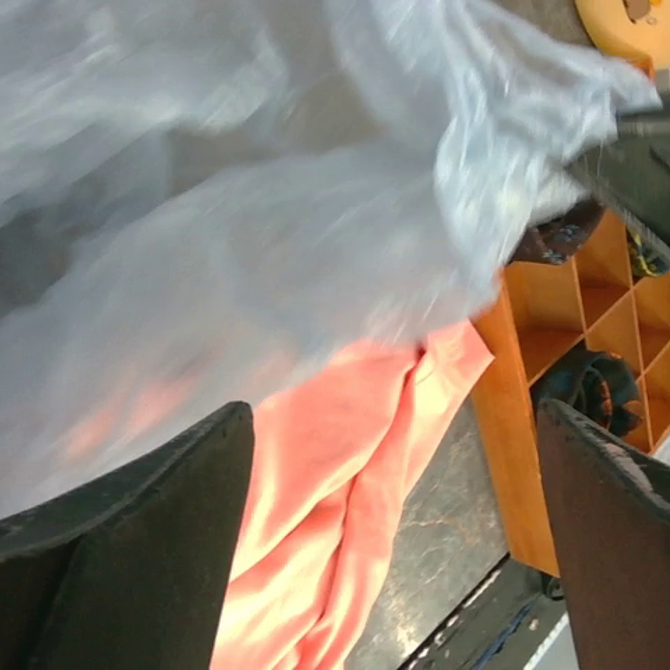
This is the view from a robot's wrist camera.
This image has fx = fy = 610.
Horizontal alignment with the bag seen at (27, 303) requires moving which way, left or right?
Left.
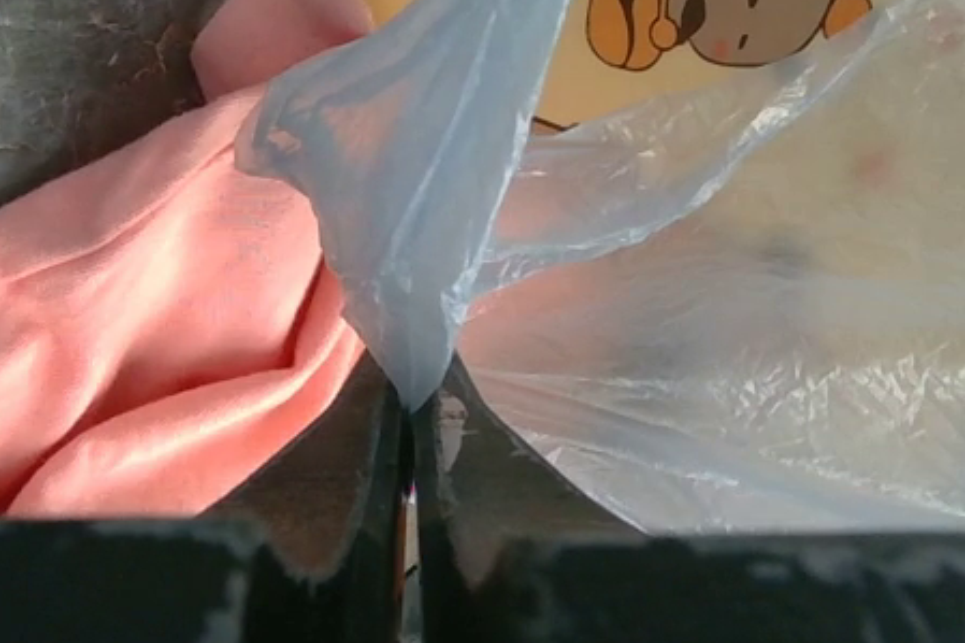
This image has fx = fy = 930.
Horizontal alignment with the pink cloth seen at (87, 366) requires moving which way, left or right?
Left.
